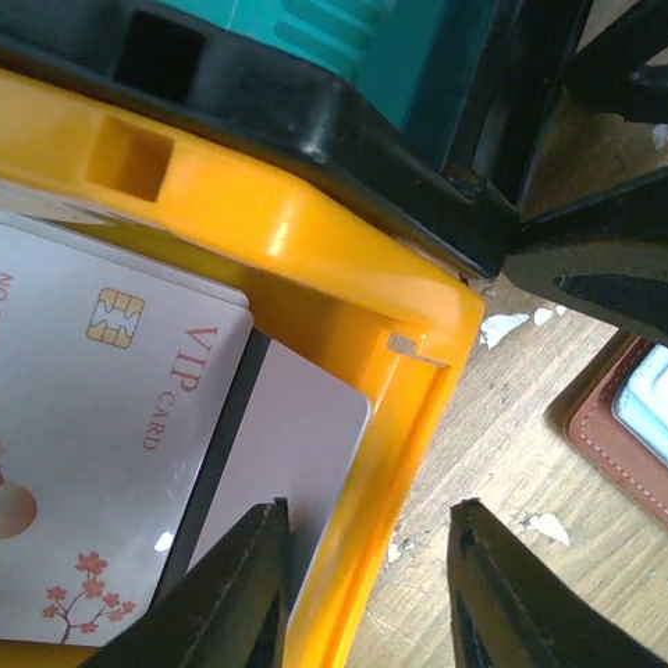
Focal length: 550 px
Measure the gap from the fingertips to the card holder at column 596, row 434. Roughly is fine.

Distance is 0.08 m.

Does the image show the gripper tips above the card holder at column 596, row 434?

No.

